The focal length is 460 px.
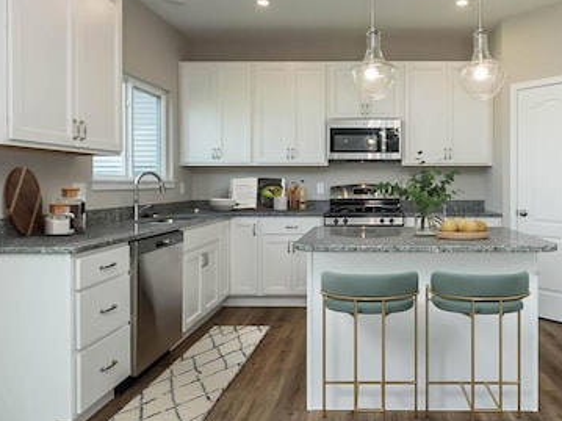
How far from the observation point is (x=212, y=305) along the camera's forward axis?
4.16 meters

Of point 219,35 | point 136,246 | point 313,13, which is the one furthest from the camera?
point 219,35

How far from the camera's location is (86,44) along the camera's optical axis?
2.77 metres

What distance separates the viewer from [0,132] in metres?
2.27

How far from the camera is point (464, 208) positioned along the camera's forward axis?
472cm

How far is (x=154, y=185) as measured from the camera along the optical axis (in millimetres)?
4340

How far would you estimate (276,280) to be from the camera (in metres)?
4.54

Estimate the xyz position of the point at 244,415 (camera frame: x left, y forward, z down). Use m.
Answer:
(0.17, 2.53, 1.06)

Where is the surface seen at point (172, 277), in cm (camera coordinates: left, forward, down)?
(72, 334, 45)

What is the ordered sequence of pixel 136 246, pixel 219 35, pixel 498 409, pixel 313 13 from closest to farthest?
pixel 498 409 → pixel 136 246 → pixel 313 13 → pixel 219 35

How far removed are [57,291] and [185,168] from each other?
296cm

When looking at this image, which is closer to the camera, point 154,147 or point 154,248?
point 154,248

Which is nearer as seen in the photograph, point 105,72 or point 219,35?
point 105,72

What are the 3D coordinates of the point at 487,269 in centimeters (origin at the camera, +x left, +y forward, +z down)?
(-111, 237, 32)

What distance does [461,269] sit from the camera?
94.8 inches

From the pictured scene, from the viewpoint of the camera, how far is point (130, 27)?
390cm

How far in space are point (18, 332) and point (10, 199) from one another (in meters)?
0.77

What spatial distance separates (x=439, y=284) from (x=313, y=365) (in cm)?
84

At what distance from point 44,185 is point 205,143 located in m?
2.11

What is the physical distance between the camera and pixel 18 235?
2.75 m

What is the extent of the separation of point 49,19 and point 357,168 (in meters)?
3.26

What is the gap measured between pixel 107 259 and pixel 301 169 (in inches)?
112

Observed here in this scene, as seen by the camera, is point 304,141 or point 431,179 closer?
point 431,179
